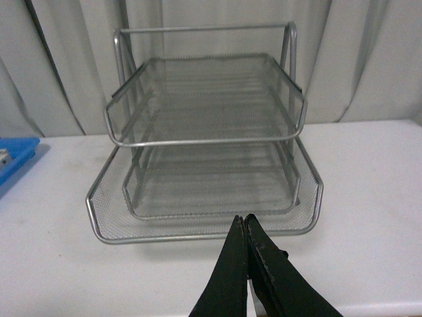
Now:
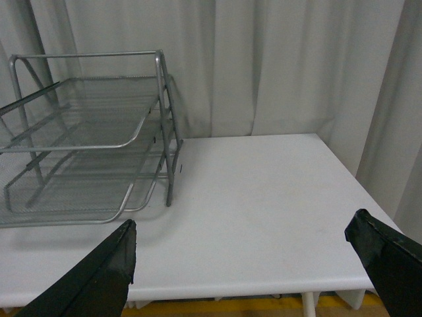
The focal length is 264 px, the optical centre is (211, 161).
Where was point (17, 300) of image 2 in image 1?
out of view
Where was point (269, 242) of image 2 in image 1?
hidden
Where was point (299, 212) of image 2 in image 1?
hidden
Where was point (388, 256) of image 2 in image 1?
on the gripper
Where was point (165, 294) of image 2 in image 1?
out of view
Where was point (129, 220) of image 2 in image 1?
on the gripper
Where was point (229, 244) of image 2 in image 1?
hidden
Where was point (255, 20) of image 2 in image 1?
out of view
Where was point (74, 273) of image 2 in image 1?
on the gripper
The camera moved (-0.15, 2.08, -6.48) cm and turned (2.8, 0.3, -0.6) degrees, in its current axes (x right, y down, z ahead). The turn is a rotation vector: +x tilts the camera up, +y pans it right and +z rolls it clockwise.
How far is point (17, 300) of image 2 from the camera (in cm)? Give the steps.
Same point in image 1: out of view, so can't triangulate
Depth by eye ≈ 35.8 cm
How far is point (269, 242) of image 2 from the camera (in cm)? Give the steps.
Same point in image 1: hidden, so can't triangulate
Depth by eye ≈ 42.8 cm
